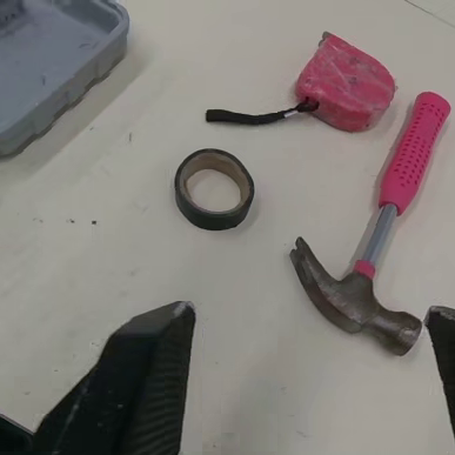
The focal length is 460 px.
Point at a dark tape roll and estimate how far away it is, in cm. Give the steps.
Pixel: (208, 159)
Edges: (184, 161), (242, 219)
Span in pixels = sqrt((242 - 184)^2 + (219 - 161)^2) = 82 px
Real span ≈ 4.3 cm
Distance = focal length * real span / span in pixels = 460 * 4.3 / 82 = 24.1 cm
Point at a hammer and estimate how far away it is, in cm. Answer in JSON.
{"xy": [346, 300], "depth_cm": 22.1}
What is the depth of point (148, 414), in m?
0.068
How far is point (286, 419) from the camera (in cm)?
20.5
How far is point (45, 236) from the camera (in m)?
0.214
